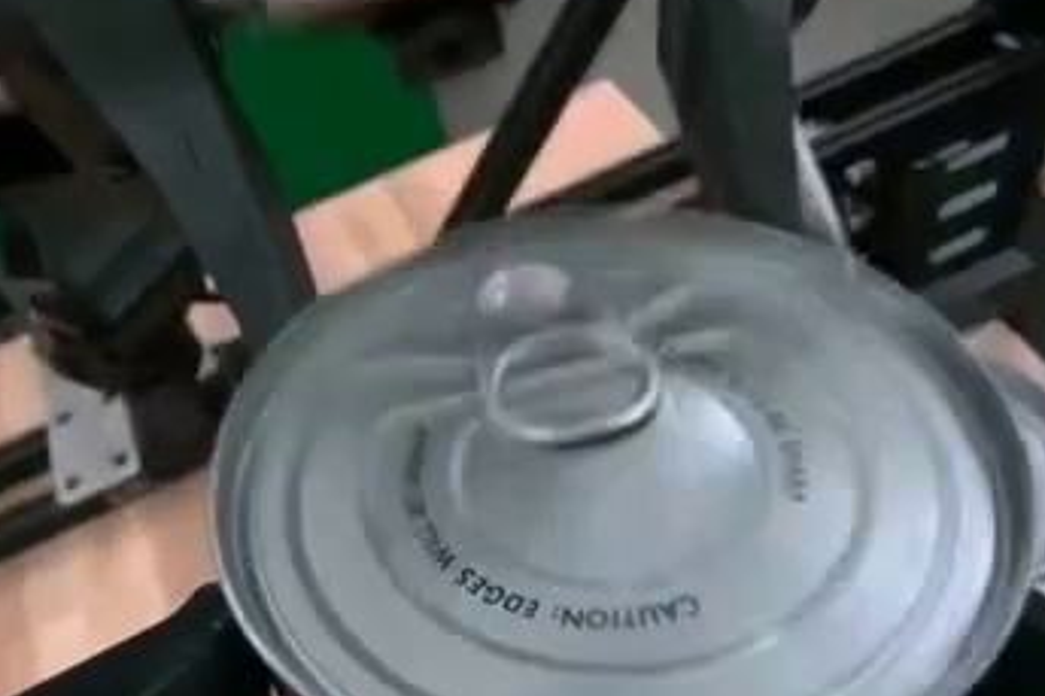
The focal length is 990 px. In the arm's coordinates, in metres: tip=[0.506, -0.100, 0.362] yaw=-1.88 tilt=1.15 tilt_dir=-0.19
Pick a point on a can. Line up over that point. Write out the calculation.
Can: pixel (627, 524)
Going straight down, the gripper lands at: (611, 633)
Gap right in the image ≈ 0.005 m
Gap up in the image ≈ -0.002 m
Image right, in the arm's axes = (cos(yaw), sin(yaw)) = (cos(-1.88), sin(-1.88)) = (-0.304, -0.953)
Image up, in the arm's axes = (-sin(yaw), cos(yaw)) = (0.953, -0.304)
Move = gap right × image right + gap up × image up = 0.005 × (-0.304, -0.953) + (-0.002) × (0.953, -0.304) = (-0.003, -0.004) m
New position = tip + move = (0.506, -0.100) + (-0.003, -0.004) = (0.503, -0.104) m
Distance to move = √((-0.003)² + (-0.004)²) = 0.005 m
Lined up before moving (within 0.02 m)? 0.005 < 0.02, so yes
